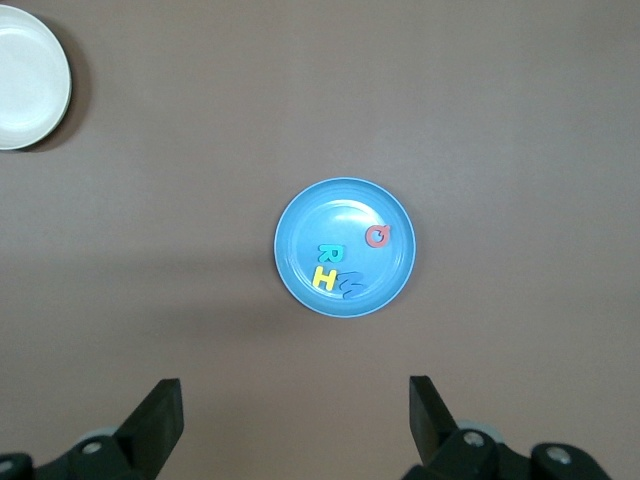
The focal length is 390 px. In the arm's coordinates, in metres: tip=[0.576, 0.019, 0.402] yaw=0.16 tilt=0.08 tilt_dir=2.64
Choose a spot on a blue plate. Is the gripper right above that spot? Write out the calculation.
Blue plate: at (345, 237)
Going straight down, the gripper lands at: (329, 263)
Gap right in the image: about 0.023 m
Gap up in the image: about 0.039 m
Image right, in the arm's axes = (cos(yaw), sin(yaw)) = (cos(0.16), sin(0.16)) = (0.987, 0.159)
Image up, in the arm's axes = (-sin(yaw), cos(yaw)) = (-0.159, 0.987)
Move = gap right * image right + gap up * image up = 0.023 * (0.987, 0.159) + 0.039 * (-0.159, 0.987) = (0.017, 0.042) m
New position = tip + move = (0.576, 0.019) + (0.017, 0.042) = (0.593, 0.061) m
Length of the move = sqrt(0.017^2 + 0.042^2) = 0.045 m
Lined up (within 0.02 m)? 0.045 >= 0.02, so no
